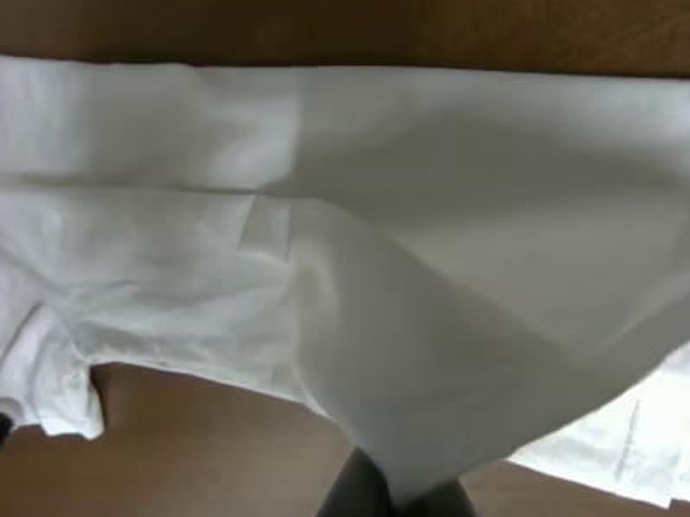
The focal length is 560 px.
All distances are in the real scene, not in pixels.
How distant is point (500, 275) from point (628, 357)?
58mm

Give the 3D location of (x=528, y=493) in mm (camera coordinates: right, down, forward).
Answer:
(85, 108, 252)

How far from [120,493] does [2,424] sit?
11.8 cm

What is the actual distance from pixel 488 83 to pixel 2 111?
0.348m

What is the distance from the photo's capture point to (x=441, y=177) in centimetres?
23.4

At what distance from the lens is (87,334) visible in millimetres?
429

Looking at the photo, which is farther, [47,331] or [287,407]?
[47,331]

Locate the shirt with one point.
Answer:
(369,241)

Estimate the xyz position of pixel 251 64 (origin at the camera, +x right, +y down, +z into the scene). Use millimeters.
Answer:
(-45, -95, 279)

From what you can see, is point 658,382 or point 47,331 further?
point 47,331

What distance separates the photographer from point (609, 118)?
0.616ft

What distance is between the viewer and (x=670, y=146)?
179 millimetres

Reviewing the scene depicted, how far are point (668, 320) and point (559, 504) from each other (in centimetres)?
10.3

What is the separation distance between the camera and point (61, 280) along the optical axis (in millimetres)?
419

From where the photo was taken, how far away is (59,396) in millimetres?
471

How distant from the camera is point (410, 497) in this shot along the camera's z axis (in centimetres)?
7.0

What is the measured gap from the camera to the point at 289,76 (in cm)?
26.4

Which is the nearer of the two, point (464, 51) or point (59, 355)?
point (464, 51)
